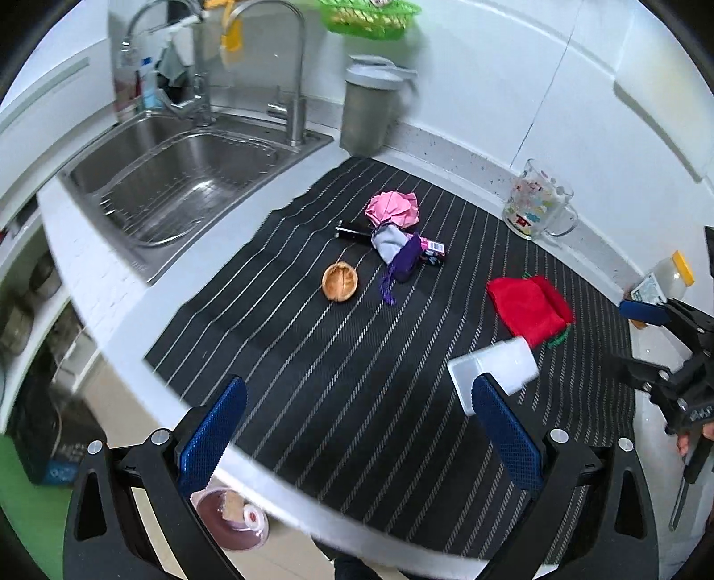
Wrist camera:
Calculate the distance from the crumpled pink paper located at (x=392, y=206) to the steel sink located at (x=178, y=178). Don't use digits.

fifty-one centimetres

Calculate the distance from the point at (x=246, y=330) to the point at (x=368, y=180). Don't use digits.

twenty-eight centimetres

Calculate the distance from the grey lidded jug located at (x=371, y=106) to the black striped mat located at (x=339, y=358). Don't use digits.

thirty-six centimetres

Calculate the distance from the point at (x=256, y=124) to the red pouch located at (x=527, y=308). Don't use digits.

fifty-nine centimetres

